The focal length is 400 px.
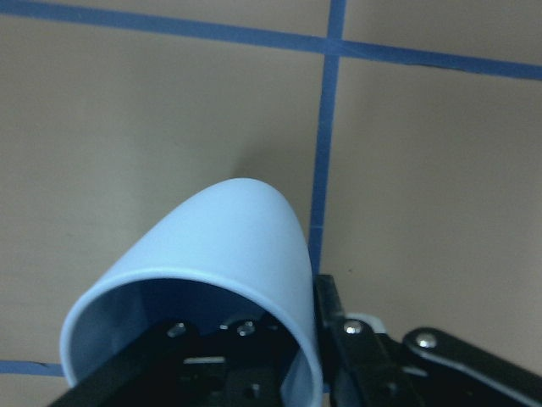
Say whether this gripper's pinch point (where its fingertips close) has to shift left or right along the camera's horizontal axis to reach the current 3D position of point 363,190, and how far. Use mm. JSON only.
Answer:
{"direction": "right", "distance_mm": 46}

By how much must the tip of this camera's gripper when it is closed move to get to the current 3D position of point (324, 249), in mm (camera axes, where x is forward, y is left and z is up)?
(114, -21, 6)

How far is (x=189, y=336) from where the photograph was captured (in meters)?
0.110

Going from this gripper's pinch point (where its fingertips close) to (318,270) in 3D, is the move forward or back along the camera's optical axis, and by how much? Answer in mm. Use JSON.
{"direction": "forward", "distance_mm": 115}

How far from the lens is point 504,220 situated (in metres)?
0.274

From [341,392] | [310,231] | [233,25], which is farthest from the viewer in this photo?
[310,231]

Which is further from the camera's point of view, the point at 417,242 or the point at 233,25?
the point at 417,242

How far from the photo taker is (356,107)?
25.6 centimetres

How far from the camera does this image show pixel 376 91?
0.835 feet

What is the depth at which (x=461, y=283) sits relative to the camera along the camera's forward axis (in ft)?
0.921

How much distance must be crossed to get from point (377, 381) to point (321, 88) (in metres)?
0.202

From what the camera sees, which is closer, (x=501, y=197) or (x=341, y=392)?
(x=341, y=392)

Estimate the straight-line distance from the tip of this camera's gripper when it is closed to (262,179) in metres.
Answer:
0.119

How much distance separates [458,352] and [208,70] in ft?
0.690

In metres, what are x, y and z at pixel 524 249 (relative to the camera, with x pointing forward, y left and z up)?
(0.278, -0.173, -0.033)

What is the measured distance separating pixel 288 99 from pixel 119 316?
0.166 m

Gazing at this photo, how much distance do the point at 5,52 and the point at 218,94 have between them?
133 mm

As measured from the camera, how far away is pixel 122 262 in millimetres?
121

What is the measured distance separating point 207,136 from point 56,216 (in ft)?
0.374

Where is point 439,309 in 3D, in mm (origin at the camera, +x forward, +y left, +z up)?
(284, -116, -77)

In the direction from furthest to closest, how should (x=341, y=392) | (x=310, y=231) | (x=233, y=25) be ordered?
1. (x=310, y=231)
2. (x=233, y=25)
3. (x=341, y=392)

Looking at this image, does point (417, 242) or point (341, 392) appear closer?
point (341, 392)

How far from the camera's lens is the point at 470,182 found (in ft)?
0.878

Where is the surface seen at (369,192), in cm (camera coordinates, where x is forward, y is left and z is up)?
(26.6, -6.2, 0.6)

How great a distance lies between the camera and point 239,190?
0.625 ft

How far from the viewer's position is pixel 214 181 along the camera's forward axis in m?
0.262

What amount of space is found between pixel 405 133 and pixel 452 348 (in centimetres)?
18.1
